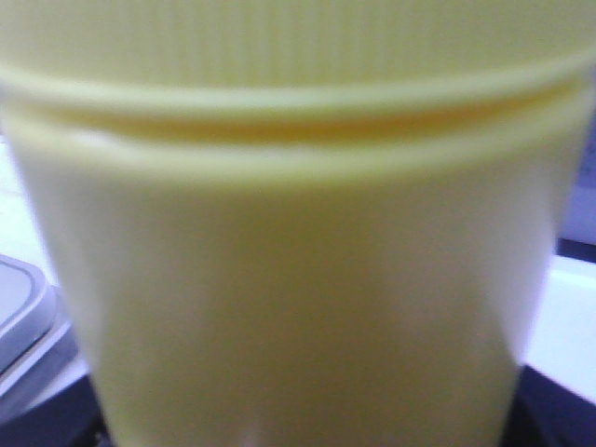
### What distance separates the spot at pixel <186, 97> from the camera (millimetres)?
112 millimetres

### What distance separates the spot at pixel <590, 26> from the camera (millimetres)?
205 millimetres

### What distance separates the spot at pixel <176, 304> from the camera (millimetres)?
60 millimetres

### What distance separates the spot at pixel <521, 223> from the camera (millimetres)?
137 millimetres

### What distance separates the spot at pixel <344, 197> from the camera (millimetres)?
76 millimetres

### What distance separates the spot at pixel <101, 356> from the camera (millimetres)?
71 millimetres

